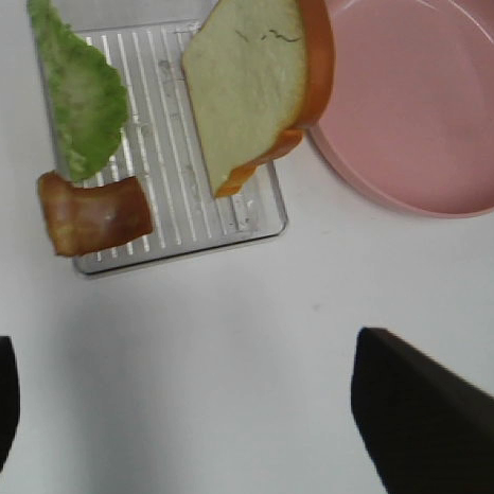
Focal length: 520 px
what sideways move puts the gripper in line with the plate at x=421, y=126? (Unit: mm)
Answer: 191mm to the right, roughly.
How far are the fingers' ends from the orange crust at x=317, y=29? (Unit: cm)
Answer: That's about 19.6cm.
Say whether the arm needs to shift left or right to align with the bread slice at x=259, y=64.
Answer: Right, as far as I can tell.
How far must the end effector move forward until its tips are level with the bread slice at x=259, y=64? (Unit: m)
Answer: 0.202m from the fingertips.
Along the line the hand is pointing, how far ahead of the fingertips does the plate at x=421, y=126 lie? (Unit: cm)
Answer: 31.0cm from the fingertips.
